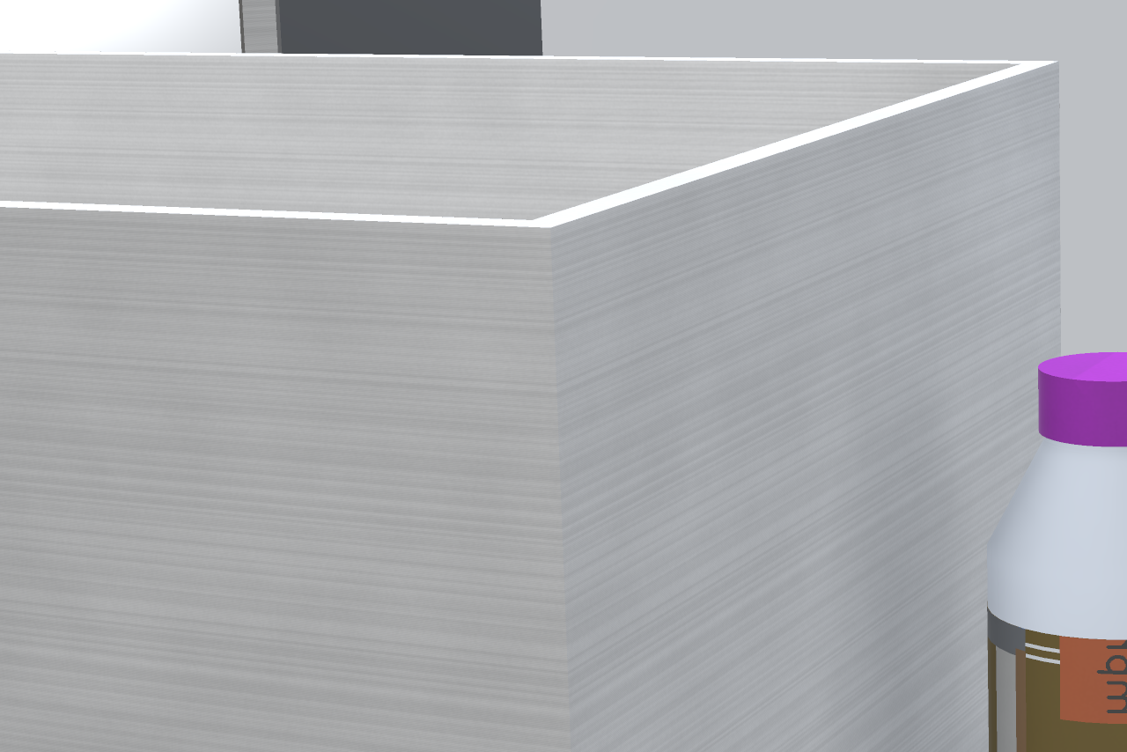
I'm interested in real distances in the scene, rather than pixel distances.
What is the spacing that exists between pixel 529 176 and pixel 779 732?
0.230 metres

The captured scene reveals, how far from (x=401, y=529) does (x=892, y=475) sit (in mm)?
153

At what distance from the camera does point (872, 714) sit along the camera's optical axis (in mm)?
633

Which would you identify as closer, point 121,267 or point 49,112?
point 121,267

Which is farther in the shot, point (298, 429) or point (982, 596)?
point (982, 596)

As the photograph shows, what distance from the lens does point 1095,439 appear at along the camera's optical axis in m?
0.601

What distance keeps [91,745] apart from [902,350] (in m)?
0.190

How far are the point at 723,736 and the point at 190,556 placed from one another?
4.10 inches

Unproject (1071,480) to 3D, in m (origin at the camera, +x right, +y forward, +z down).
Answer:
(0.099, 0.604, 0.020)

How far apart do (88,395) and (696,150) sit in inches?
9.98

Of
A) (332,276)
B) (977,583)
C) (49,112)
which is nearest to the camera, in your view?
(332,276)

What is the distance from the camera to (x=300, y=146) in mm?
809

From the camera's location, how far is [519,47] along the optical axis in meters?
2.118

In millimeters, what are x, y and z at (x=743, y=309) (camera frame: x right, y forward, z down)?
(33, 562, -12)

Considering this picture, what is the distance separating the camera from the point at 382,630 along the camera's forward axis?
0.521 metres

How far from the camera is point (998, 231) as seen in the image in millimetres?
686

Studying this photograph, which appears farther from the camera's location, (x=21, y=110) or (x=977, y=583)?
(x=21, y=110)

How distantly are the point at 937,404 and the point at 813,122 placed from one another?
11.0 cm

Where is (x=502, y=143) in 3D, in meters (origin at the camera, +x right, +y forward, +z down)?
(-0.016, 0.781, -0.059)

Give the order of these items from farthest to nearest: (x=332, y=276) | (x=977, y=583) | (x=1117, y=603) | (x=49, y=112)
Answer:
(x=49, y=112)
(x=977, y=583)
(x=1117, y=603)
(x=332, y=276)

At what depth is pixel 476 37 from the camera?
83.18 inches

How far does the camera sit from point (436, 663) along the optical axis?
517 millimetres

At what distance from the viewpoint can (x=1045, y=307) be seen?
71.9 centimetres
